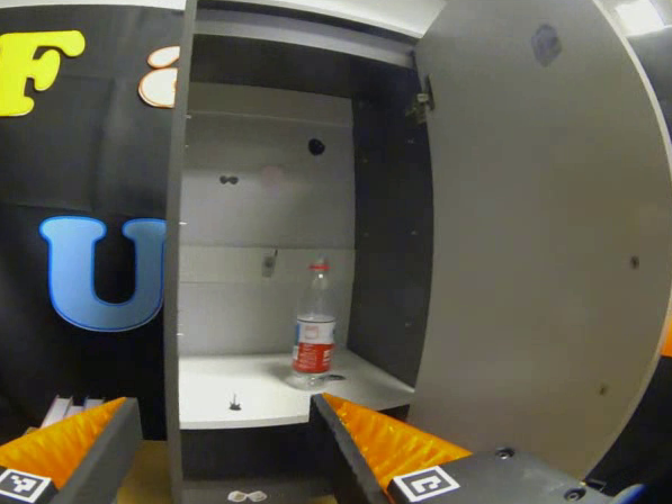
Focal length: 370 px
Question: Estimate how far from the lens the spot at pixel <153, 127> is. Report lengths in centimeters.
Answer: 73.7 cm

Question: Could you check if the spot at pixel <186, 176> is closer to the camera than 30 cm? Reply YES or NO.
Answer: NO

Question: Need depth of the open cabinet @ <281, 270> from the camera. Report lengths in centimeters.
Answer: 71.4 cm

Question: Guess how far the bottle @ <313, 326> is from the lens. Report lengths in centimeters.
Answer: 54.0 cm

